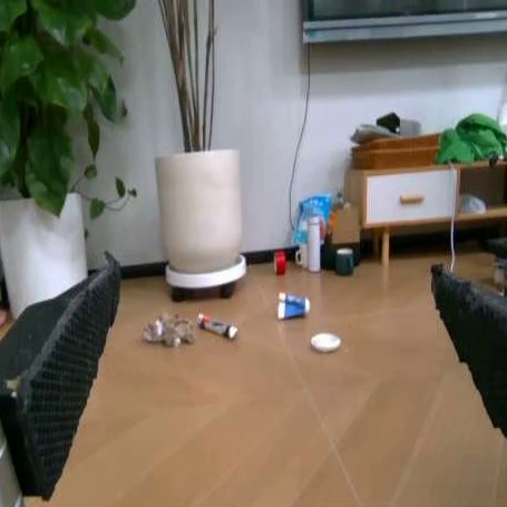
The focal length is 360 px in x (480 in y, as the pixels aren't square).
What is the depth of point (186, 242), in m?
1.594
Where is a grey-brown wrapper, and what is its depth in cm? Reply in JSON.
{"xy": [169, 330], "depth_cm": 128.7}
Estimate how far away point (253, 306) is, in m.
1.553
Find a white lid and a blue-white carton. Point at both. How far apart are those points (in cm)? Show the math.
White lid: at (325, 341), depth: about 116.8 cm
Blue-white carton: at (292, 305), depth: about 139.7 cm
Offset in the image plane: about 10.2 cm
Depth offset = 139.7 - 116.8 = 22.9 cm
Distance = sqrt(offset in the image plane^2 + depth offset^2) = sqrt(10.2^2 + 22.9^2) = 25.1 cm
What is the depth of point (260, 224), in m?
2.139
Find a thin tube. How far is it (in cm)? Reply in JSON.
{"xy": [217, 325], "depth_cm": 133.9}
